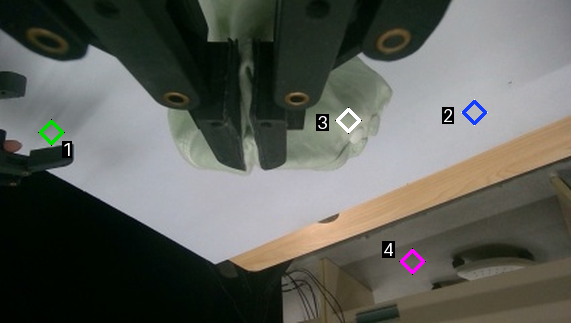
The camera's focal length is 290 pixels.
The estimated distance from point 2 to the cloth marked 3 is 283 mm.
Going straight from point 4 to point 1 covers 1827 mm.
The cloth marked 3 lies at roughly 115 mm from the camera.
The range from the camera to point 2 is 324 mm.
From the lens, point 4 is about 1723 mm away.
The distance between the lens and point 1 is 373 mm.
